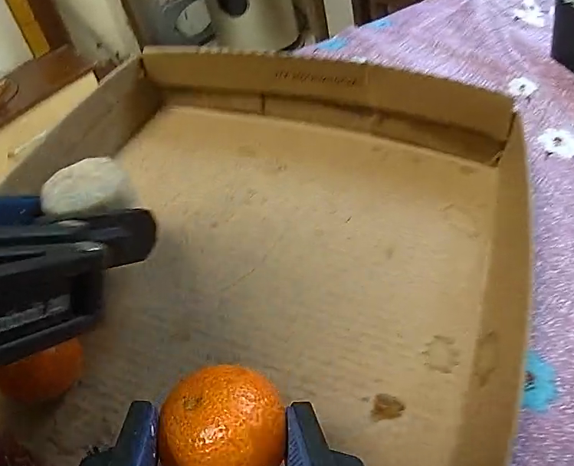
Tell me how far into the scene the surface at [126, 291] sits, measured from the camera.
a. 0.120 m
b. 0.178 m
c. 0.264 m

b. 0.178 m

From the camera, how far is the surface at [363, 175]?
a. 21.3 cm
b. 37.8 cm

a. 21.3 cm

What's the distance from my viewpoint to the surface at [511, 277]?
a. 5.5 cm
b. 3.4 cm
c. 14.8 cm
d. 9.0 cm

c. 14.8 cm

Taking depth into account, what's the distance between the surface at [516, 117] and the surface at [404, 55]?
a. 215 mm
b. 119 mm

b. 119 mm

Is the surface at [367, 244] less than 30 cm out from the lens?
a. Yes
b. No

a. Yes

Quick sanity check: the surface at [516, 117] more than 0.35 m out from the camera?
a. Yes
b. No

b. No

